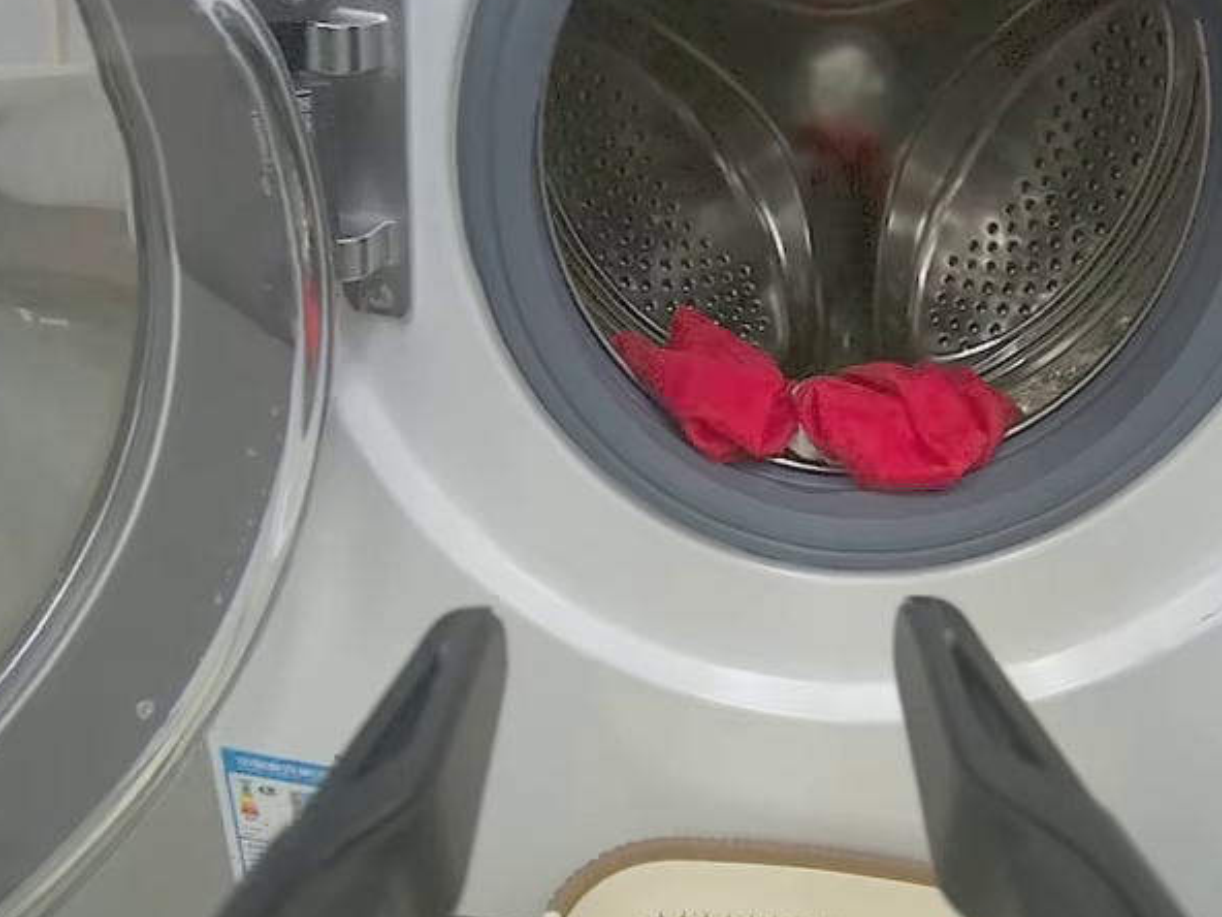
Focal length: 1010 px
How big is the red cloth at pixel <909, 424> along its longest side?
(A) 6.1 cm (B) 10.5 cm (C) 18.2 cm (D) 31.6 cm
B

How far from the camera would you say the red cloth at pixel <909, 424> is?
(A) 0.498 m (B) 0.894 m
A

